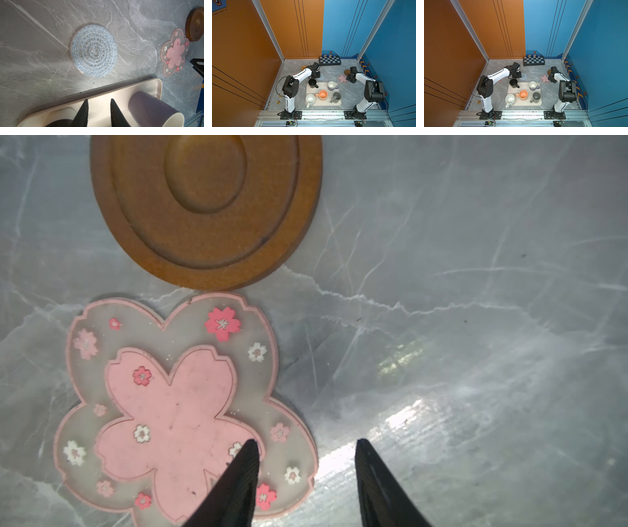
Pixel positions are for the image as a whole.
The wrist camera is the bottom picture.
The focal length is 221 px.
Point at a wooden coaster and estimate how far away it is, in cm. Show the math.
Location: (204, 206)
Endpoints: (101, 212), (313, 212)
Size in pixels = 313 - 101 = 212 px
Real size ~ 10.3 cm
Distance = focal length * real size / size in pixels = 221 * 10.3 / 212 = 10.7 cm
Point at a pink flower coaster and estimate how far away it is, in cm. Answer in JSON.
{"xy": [180, 406], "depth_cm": 12.4}
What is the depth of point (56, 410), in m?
0.130
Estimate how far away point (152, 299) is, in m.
0.120
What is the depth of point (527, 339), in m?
0.105
